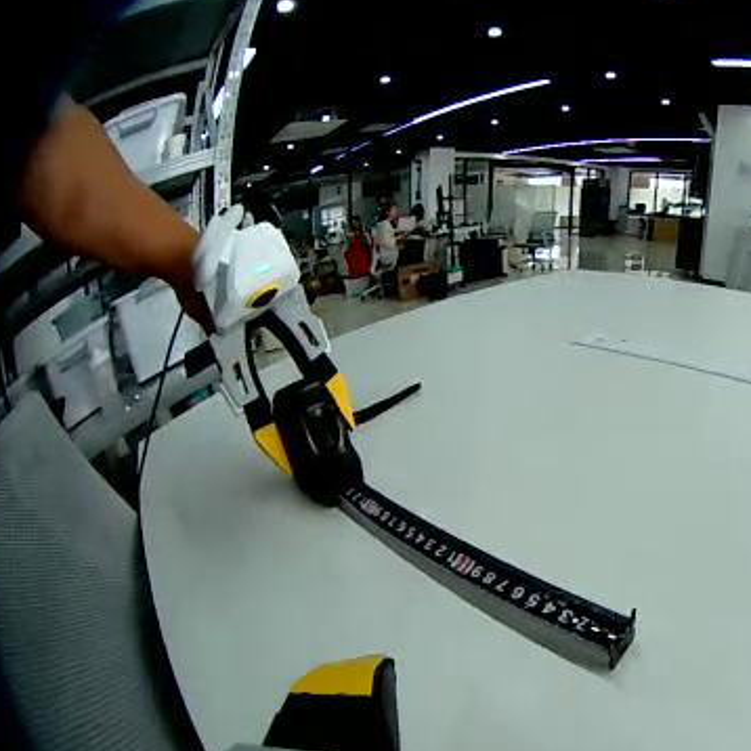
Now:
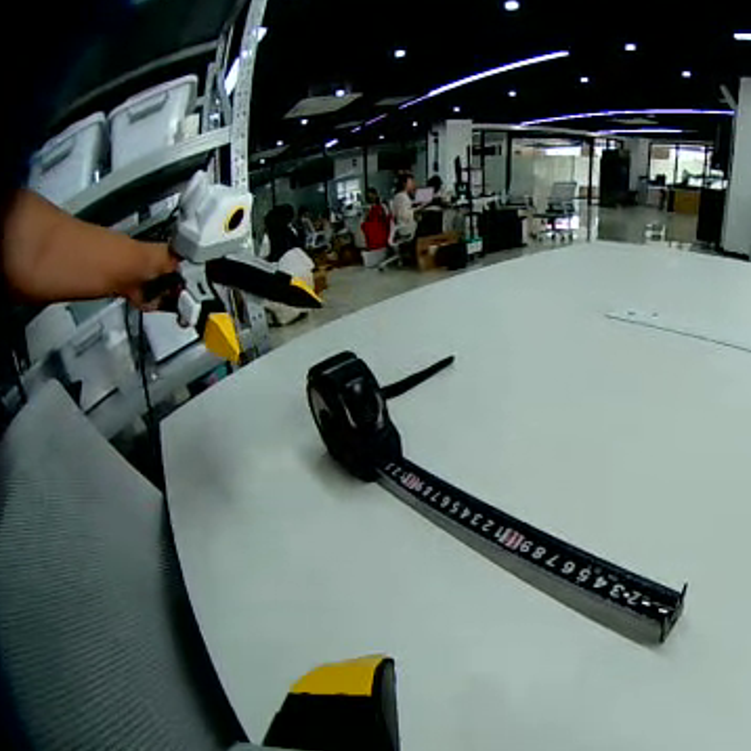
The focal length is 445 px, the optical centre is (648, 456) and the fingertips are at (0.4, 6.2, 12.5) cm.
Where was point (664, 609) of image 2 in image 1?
[613, 635]
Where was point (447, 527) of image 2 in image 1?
[403, 552]
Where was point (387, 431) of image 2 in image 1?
[348, 456]
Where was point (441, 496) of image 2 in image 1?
[398, 521]
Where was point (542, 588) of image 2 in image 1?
[491, 613]
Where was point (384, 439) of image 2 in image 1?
[346, 464]
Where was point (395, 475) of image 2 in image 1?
[355, 500]
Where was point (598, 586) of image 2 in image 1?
[547, 611]
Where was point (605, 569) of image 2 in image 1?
[554, 594]
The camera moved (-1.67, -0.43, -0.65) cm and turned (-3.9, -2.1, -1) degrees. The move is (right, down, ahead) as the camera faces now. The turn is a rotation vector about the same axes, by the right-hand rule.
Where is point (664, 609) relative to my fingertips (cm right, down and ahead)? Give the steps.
In image 1: (613, 635)
Lens distortion: too large to triangulate
Estimated depth ≈ 20.5 cm
Right of the camera ≈ 0.8 cm
Down from the camera ≈ 7.4 cm
From the fingertips = (right, down, depth) − fingertips = (0.8, 7.4, 20.5) − (0.4, 6.2, 12.5) = (0.4, 1.2, 8.0) cm
Between the fingers? no
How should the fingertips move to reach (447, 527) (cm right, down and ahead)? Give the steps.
In image 1: (403, 552)
Lens distortion: too large to triangulate
Estimated depth ≈ 25.6 cm
Right of the camera ≈ -12.5 cm
Down from the camera ≈ 4.4 cm
From the fingertips = (right, down, depth) − fingertips = (-12.5, 4.4, 25.6) − (0.4, 6.2, 12.5) = (-12.9, -1.8, 13.1) cm
Between the fingers? no
